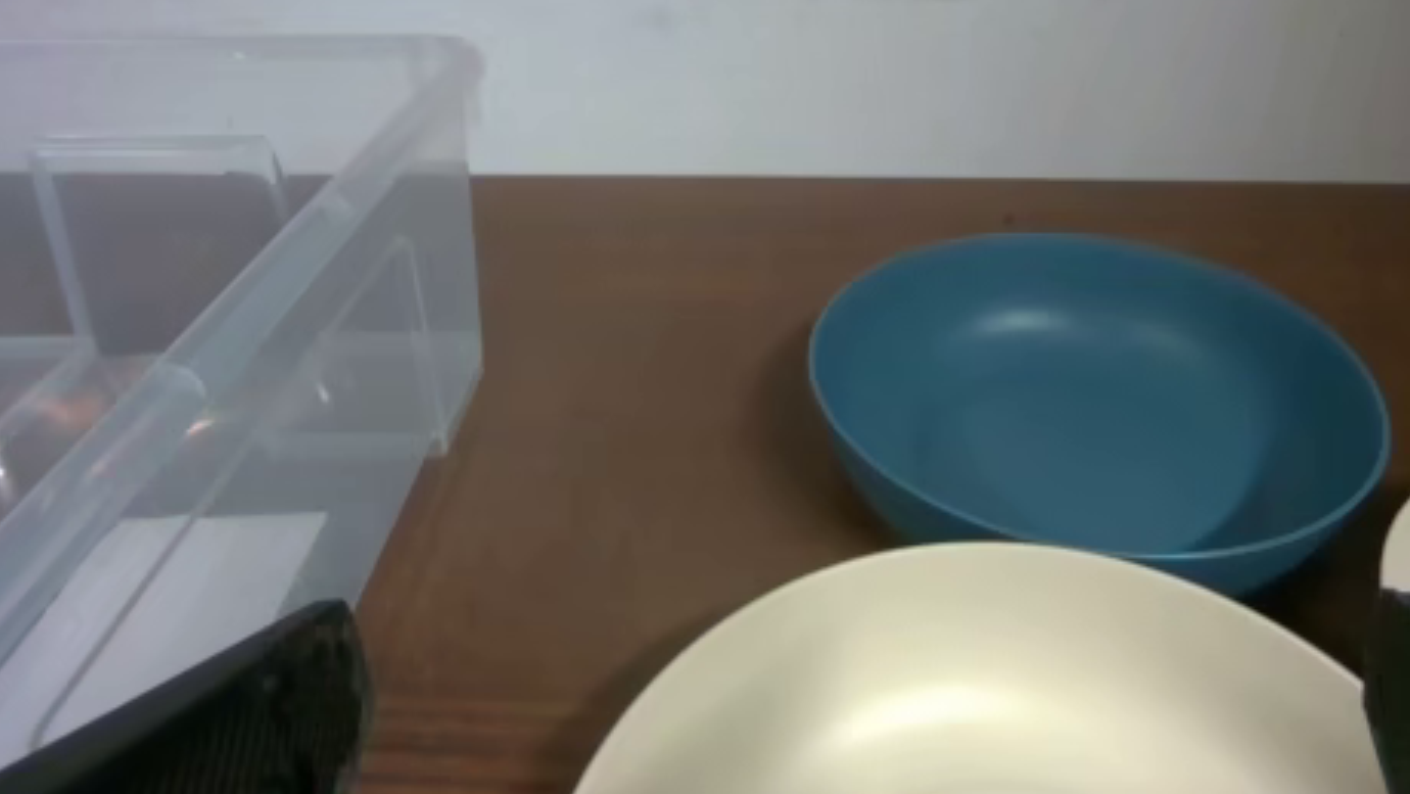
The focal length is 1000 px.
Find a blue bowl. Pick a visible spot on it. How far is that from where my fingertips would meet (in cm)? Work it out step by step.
Where the fingertips would meet: at (841, 656), depth ≈ 9.5 cm
Blue bowl: at (1086, 397), depth ≈ 41.7 cm
Forward = object depth − fingertip depth = 41.7 − 9.5 = 32.2 cm
Right of the fingertips ≈ 10.2 cm
Down from the fingertips ≈ 0.9 cm
Straight-line distance = √(forward² + right² + down²) = √(32.2² + 10.2² + 0.9²) = 33.8 cm
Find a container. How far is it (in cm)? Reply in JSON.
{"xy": [182, 357], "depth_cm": 20.4}
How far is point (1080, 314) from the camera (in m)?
0.446
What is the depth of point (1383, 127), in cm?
61.2
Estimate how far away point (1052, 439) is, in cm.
39.5
